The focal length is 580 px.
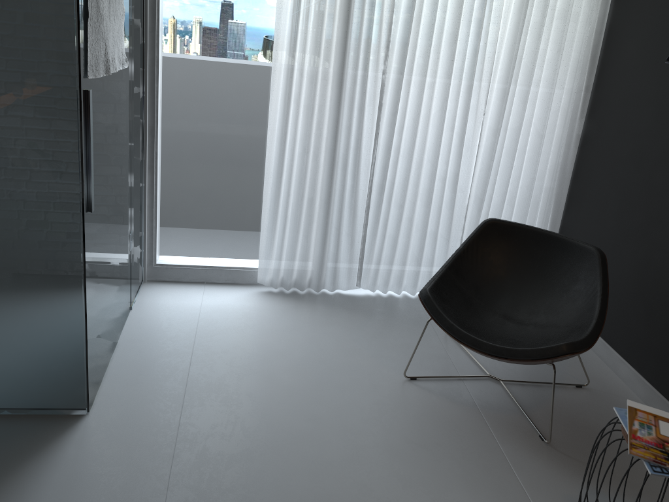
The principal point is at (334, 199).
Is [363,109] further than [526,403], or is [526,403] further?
[363,109]

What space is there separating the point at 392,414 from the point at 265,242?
130 cm

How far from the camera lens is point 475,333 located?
2621 millimetres

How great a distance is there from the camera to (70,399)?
2.26 meters

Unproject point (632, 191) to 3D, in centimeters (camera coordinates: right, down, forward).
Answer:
(152, -4, 294)

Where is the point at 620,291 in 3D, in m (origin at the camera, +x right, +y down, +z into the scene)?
(1.48, 0.48, 2.99)

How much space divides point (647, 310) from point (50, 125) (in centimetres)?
272

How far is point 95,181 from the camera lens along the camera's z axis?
2.17 meters

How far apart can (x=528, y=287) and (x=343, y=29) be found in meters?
1.63

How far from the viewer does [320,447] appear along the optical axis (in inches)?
88.4

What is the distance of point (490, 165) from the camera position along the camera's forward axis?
3.36 m

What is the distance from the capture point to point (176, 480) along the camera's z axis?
202 cm

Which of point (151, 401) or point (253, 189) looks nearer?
point (151, 401)

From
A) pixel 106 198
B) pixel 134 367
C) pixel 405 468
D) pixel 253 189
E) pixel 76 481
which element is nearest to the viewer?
pixel 76 481

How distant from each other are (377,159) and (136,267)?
1479 millimetres

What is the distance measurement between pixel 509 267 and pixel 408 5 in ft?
4.81

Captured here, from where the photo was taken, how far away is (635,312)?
2870 mm

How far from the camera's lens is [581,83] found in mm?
3315

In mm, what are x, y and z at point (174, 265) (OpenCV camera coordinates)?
(-948, 393, 3426)

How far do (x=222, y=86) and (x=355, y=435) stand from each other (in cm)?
193

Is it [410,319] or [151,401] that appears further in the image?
[410,319]

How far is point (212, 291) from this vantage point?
3.39 meters

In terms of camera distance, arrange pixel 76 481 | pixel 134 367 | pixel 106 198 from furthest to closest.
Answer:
pixel 134 367 → pixel 106 198 → pixel 76 481
